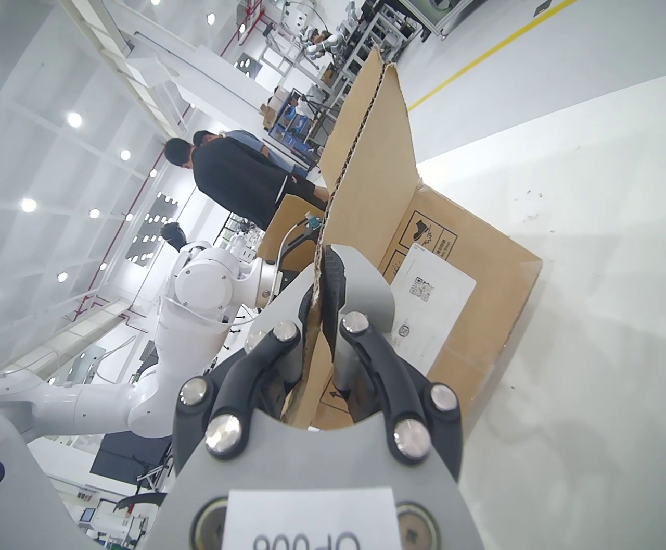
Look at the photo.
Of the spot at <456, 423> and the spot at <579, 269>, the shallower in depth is the spot at <456, 423>.
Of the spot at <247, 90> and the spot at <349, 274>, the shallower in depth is the spot at <349, 274>.
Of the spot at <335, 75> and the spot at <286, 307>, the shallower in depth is the spot at <286, 307>.
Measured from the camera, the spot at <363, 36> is 3.812 metres away.
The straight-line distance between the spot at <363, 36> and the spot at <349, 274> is 5.322 metres.
